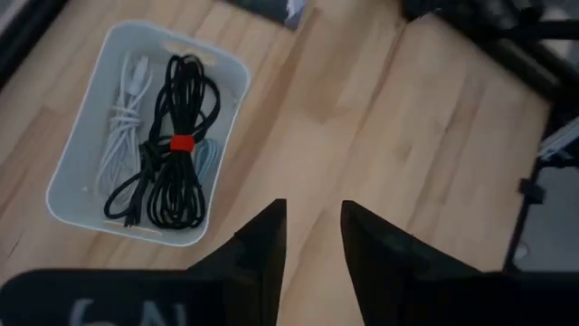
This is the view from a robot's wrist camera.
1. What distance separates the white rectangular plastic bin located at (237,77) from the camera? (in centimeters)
33.2 centimeters
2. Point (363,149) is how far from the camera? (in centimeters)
42.5 centimeters
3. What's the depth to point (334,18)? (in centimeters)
42.8 centimeters
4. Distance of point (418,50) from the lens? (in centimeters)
46.8 centimeters
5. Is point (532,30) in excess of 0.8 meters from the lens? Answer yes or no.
no
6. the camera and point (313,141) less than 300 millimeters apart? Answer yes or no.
no
